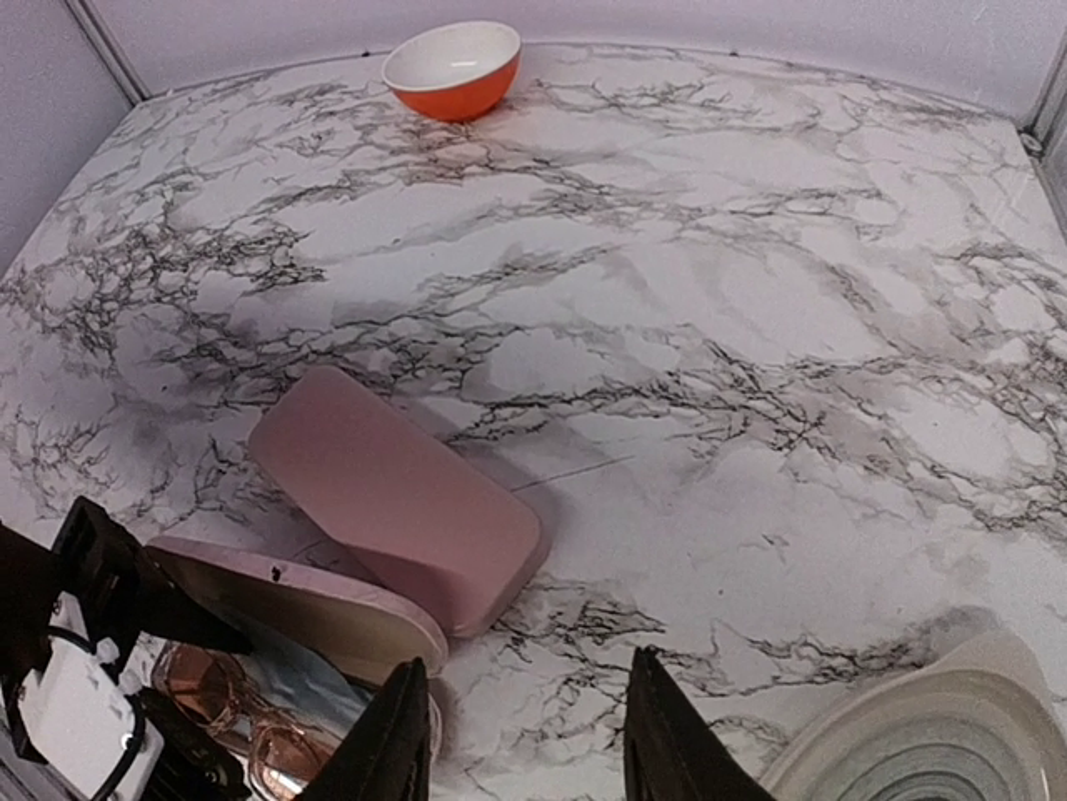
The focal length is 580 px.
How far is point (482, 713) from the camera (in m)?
0.23
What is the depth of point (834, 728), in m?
0.19
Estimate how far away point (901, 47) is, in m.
0.40
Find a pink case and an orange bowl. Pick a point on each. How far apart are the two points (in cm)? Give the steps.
Pink case: at (442, 534), depth ≈ 24.8 cm
Orange bowl: at (472, 50), depth ≈ 44.2 cm
Difference in the image plane ≈ 36.3 cm
Depth difference = 44.2 - 24.8 = 19.4 cm
Distance = √(difference in the image plane² + depth difference²) = √(36.3² + 19.4²) = 41.2 cm
